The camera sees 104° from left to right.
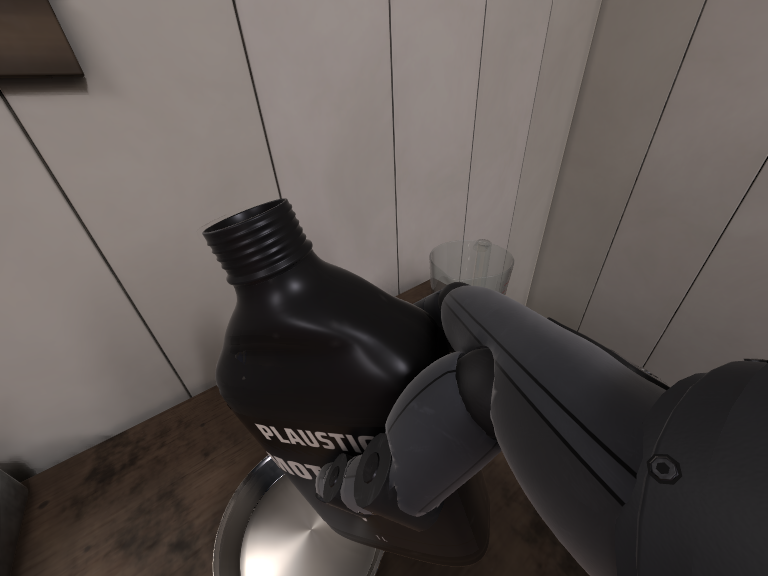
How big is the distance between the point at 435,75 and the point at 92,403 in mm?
689

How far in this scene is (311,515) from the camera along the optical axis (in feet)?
0.954

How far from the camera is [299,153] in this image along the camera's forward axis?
0.415 m

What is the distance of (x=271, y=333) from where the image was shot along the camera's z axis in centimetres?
11.1

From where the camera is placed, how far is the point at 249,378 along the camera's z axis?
0.423 ft

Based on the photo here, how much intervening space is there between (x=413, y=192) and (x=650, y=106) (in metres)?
0.619

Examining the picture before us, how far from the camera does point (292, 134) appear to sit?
39.9cm

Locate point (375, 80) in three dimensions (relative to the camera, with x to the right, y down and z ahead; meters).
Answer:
(-0.012, -0.305, 0.439)

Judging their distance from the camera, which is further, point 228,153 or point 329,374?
point 228,153

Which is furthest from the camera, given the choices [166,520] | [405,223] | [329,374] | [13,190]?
[405,223]

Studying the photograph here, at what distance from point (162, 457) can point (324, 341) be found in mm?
396

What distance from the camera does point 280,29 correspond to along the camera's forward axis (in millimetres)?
346

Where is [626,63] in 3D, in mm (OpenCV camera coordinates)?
(565, -523, 697)

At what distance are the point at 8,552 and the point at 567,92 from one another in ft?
3.936

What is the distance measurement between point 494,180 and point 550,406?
2.464 ft

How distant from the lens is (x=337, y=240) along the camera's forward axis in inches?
20.10

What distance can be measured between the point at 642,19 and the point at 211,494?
115.0 cm

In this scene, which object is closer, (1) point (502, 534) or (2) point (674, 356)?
(1) point (502, 534)

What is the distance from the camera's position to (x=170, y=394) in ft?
1.441

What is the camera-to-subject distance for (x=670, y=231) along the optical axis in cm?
74.5

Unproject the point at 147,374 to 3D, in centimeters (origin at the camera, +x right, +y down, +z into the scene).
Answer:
(-32.3, 11.8, 40.8)

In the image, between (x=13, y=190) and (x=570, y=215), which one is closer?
(x=13, y=190)

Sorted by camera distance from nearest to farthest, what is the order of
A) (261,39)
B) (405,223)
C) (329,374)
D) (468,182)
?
1. (329,374)
2. (261,39)
3. (405,223)
4. (468,182)
